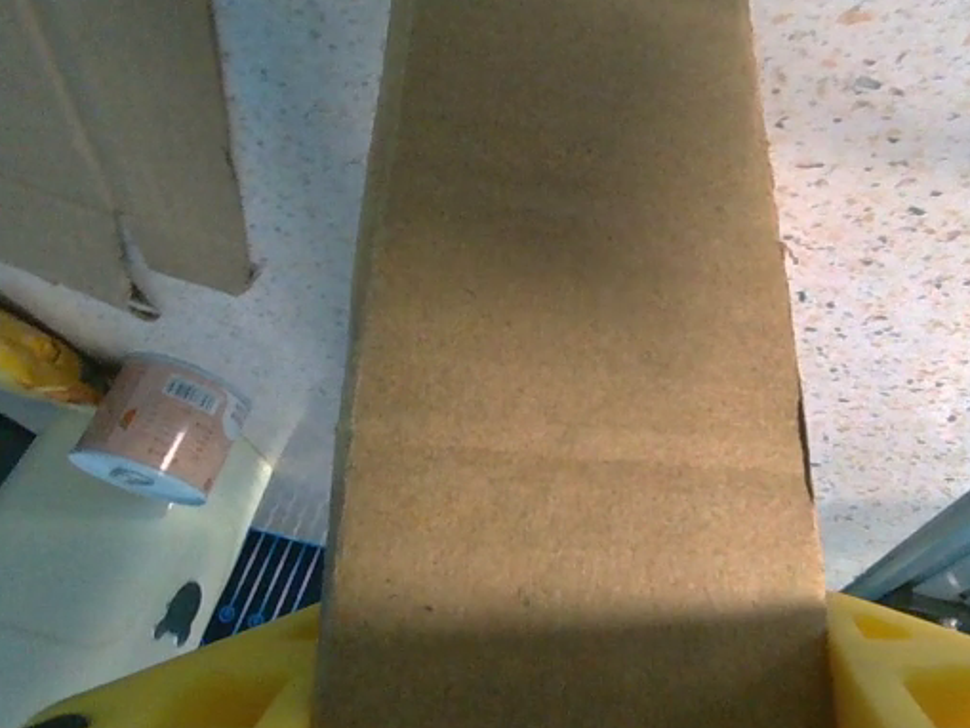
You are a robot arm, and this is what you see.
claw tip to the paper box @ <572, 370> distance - 37mm.
